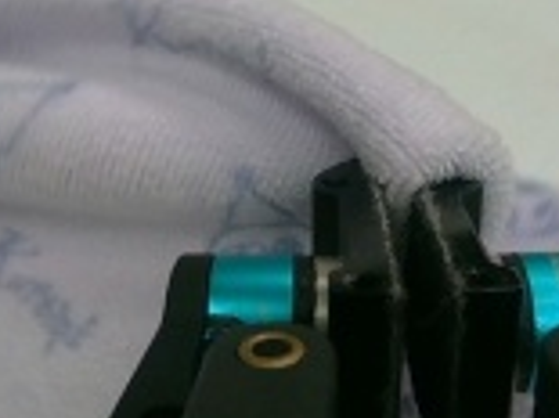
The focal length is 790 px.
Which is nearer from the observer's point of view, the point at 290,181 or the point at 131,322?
the point at 290,181

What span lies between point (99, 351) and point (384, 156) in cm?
8.1

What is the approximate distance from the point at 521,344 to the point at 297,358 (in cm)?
2.7

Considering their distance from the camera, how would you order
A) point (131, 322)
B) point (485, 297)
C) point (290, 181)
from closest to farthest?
point (485, 297) → point (290, 181) → point (131, 322)

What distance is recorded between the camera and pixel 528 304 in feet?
0.270

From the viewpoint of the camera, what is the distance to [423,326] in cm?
8.7

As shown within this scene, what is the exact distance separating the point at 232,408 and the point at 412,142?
5.1cm

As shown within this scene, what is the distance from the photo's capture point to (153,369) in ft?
0.247

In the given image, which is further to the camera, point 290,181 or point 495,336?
point 290,181

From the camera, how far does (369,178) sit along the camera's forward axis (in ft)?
0.341

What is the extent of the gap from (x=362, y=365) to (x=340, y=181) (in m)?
0.030

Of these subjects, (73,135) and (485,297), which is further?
(73,135)

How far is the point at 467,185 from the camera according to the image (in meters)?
0.100

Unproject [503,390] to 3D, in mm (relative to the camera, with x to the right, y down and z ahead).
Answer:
(23, 19, 81)

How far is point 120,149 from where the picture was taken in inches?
4.97

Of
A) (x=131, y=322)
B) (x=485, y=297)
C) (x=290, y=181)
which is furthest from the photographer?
(x=131, y=322)

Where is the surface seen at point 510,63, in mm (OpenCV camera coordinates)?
(77, -49, 259)

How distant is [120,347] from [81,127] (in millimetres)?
50

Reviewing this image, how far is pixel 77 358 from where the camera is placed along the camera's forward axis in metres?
0.159

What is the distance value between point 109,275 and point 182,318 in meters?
0.077

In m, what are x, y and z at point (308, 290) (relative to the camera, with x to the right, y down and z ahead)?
(0.003, 0.009, 0.084)

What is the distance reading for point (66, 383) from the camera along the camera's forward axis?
158 mm

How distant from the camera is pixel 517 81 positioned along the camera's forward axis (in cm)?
25.4
